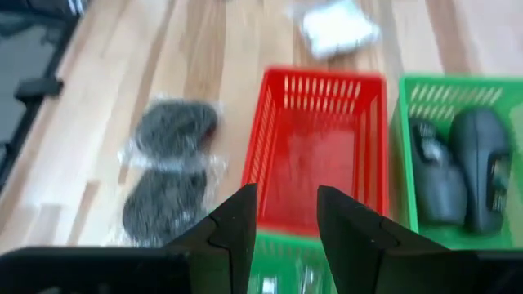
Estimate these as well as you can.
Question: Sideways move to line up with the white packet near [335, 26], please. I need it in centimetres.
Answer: right by 7.7

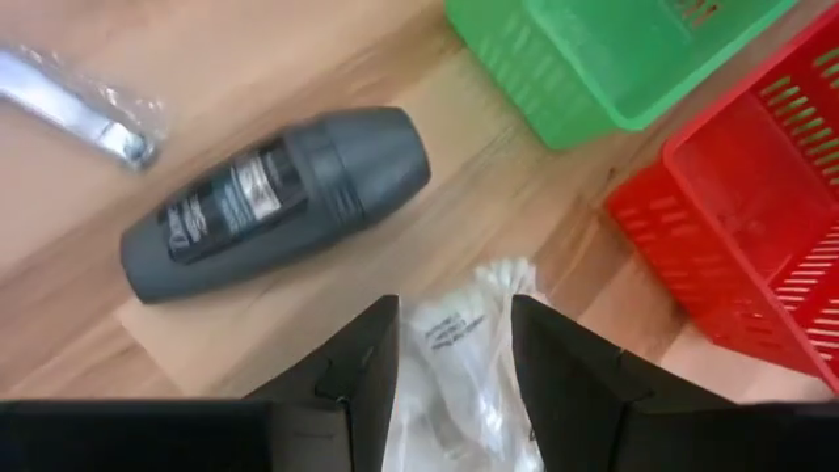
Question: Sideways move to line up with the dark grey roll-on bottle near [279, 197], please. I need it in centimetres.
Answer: left by 5.6

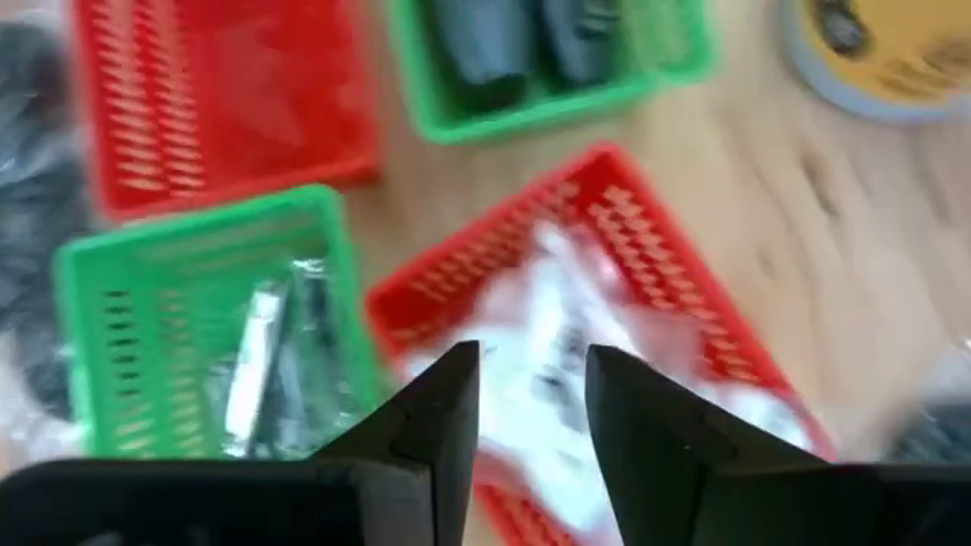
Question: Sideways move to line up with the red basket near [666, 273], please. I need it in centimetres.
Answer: right by 6.0

